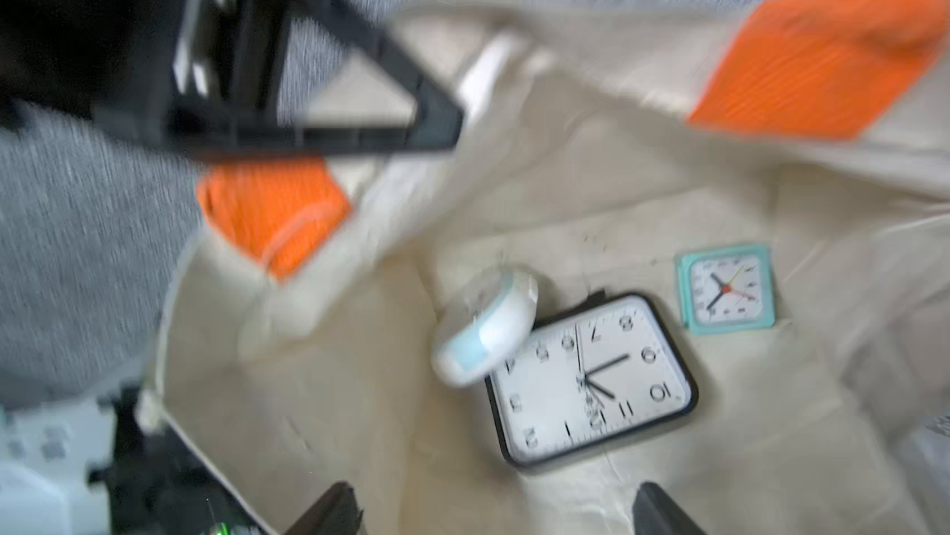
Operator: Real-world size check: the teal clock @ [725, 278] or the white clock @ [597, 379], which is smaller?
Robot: The teal clock.
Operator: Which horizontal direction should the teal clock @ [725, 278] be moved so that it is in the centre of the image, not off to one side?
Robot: Left.
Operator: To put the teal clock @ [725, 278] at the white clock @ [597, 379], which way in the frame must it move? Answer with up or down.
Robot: Down.
